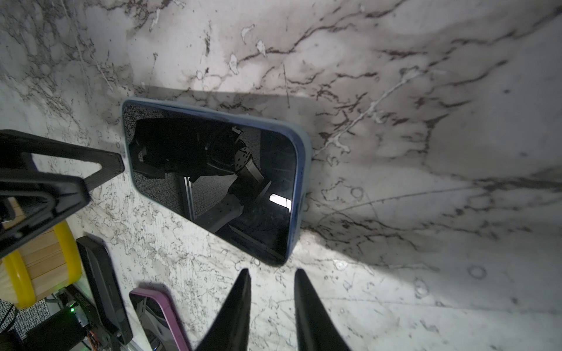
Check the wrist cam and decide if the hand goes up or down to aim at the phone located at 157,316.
Down
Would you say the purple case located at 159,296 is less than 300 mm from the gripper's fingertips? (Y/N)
Y
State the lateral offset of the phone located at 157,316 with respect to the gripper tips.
Left by 120 mm
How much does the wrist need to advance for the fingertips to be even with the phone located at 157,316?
~58 mm
